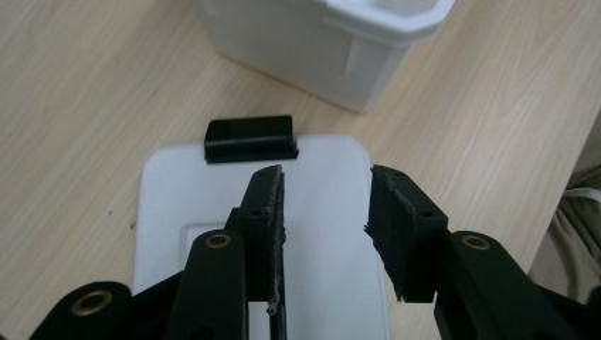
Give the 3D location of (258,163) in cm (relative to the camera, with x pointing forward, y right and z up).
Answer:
(23.1, -3.1, 0.5)

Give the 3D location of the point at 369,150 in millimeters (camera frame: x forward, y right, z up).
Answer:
(261, 58, 16)

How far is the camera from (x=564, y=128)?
26.0cm

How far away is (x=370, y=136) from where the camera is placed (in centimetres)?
26.3

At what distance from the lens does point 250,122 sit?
236 mm

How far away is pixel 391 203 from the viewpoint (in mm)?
88

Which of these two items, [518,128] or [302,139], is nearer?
[302,139]

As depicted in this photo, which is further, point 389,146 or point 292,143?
point 389,146

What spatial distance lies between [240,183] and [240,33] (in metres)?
0.114

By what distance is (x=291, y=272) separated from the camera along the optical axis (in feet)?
0.712

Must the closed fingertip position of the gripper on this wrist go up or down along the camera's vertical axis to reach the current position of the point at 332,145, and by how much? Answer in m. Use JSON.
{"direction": "up", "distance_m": 0.026}

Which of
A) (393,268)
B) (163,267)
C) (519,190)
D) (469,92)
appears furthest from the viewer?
(469,92)

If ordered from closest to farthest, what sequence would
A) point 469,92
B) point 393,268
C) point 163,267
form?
point 393,268 → point 163,267 → point 469,92

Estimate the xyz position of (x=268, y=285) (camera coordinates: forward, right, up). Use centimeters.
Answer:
(7.6, -0.8, -2.9)

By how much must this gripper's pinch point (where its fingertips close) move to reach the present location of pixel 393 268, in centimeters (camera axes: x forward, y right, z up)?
(-2.9, 1.6, -2.0)

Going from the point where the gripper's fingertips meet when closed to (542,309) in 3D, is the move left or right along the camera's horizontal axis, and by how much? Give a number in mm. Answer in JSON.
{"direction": "right", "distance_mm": 31}

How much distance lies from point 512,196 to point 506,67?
0.118 m

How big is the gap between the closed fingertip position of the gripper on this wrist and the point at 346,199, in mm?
114

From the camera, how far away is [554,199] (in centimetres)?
24.8

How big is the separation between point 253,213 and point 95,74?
0.291m

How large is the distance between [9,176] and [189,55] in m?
0.187

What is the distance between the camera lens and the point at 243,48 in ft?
0.823

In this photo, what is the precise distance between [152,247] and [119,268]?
0.051 meters

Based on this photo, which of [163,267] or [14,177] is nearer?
[163,267]

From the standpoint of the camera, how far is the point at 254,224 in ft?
0.246

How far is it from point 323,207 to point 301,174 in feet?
0.095

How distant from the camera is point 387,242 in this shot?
9.0cm
